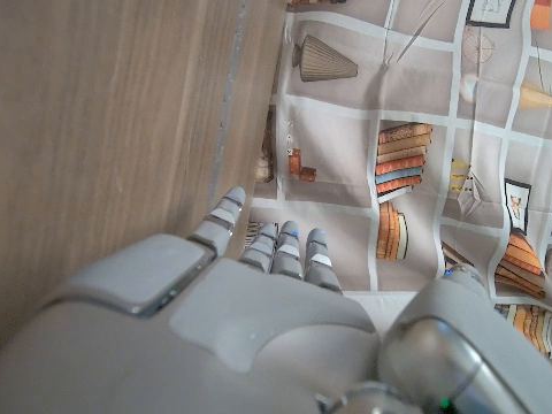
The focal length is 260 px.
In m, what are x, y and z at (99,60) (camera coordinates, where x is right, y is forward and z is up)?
(-0.063, 0.107, 0.050)

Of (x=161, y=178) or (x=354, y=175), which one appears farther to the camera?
(x=354, y=175)

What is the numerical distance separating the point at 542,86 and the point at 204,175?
0.702 metres

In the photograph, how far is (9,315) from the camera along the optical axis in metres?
0.092

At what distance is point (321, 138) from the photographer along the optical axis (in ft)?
1.671

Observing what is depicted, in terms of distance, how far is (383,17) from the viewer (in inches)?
19.34

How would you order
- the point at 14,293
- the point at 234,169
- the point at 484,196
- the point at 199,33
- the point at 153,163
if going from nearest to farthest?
the point at 14,293, the point at 153,163, the point at 199,33, the point at 234,169, the point at 484,196

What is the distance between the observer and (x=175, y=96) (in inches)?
6.44

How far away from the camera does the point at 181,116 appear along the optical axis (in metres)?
0.176

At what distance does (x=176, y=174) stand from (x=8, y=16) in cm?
10.8

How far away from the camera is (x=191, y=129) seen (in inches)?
7.59

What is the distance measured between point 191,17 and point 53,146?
113 mm

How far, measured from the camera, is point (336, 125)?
514 mm

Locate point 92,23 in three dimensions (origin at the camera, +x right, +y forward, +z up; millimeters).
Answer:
(-62, 101, 58)

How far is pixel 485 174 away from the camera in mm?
473

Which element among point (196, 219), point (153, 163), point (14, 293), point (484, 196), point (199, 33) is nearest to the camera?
point (14, 293)

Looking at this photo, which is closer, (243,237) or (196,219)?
(196,219)

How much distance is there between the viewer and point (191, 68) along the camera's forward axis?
177 mm

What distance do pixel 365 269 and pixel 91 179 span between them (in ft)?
1.687

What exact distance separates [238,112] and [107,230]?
0.682 feet

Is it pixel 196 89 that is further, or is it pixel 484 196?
pixel 484 196

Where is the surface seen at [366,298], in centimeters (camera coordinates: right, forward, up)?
(19.7, 52.5, -18.3)

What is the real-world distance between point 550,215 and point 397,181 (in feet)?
1.239
